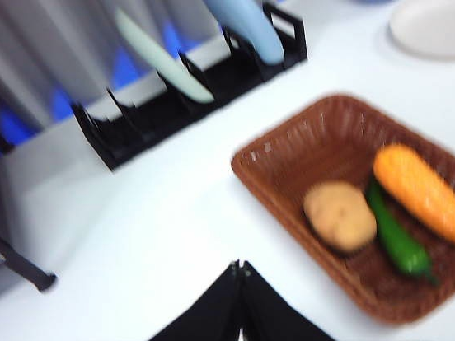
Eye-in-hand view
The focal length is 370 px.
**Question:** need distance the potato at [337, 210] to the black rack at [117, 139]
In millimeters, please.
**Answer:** The actual distance between the potato at [337, 210] and the black rack at [117, 139] is close to 429 mm.

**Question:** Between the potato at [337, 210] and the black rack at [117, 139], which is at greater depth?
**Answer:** Of the potato at [337, 210] and the black rack at [117, 139], the camera is farther from the black rack.

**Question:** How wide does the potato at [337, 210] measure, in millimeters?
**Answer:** The real-world width of the potato at [337, 210] is close to 60 mm.

